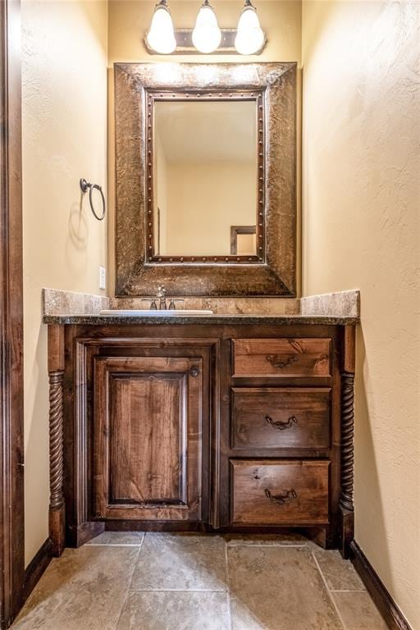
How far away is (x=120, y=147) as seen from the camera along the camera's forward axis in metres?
1.79

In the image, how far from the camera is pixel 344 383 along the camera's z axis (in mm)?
1183

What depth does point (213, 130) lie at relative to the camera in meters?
1.79

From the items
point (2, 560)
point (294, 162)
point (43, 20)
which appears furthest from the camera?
point (294, 162)

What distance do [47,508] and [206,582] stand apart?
0.59 meters

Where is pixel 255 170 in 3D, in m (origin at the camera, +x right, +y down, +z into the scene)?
(0.25, -0.79, 1.78)

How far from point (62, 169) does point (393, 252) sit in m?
1.21

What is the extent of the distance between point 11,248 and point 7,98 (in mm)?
410

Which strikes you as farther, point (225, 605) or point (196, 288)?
point (196, 288)

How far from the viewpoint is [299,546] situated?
1.20 meters

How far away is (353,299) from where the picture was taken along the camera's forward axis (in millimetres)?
1164

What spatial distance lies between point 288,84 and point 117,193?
1099 mm

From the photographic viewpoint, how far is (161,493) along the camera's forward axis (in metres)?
1.20

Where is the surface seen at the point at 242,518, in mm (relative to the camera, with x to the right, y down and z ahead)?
(117, 736, 1183)

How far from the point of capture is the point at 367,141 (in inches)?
42.3

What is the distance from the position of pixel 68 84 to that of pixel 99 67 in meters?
0.49

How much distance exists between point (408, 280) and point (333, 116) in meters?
0.90

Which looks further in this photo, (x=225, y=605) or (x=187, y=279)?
(x=187, y=279)

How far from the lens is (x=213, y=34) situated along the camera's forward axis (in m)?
1.68

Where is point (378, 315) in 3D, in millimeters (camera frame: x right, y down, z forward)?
(524, 1, 1015)

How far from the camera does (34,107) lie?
1061 millimetres

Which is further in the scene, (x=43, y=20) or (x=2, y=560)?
(x=43, y=20)

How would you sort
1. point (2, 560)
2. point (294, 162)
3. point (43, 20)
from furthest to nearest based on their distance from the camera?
point (294, 162), point (43, 20), point (2, 560)
